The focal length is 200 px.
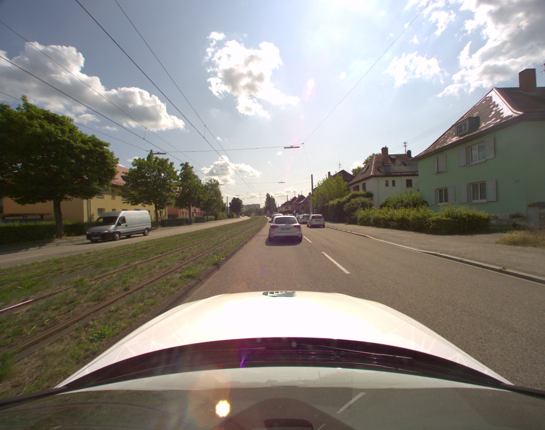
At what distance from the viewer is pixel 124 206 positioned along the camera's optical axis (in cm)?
3249

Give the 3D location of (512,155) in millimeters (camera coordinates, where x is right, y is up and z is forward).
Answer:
(15281, 3711, 13191)

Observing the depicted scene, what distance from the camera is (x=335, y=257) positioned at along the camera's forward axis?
7117 millimetres

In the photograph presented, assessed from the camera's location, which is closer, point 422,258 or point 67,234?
point 422,258

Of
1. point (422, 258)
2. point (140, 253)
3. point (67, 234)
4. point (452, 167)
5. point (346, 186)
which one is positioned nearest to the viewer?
point (422, 258)

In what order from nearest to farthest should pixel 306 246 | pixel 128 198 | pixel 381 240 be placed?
pixel 306 246 < pixel 381 240 < pixel 128 198

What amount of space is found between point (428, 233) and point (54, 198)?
89.6 ft

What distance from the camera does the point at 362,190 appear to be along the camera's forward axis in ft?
115

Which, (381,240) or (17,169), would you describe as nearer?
(381,240)

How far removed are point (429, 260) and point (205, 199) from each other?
4537 cm

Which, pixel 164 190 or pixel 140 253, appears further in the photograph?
pixel 164 190

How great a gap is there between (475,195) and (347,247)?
14472 mm

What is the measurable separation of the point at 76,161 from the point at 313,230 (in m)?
19.4

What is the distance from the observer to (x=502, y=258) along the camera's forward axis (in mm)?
6119

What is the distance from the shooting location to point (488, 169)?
48.1 ft

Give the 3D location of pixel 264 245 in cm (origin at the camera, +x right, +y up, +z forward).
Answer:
(-58, -155, 1010)

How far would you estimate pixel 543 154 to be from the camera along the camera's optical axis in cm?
1260

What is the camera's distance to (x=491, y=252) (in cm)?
697

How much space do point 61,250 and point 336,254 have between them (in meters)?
15.3

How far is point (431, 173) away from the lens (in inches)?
785

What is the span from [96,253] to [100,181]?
1482cm

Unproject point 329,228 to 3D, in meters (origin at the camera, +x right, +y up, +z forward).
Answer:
(5.47, -1.49, 20.89)

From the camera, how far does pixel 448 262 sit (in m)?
6.22
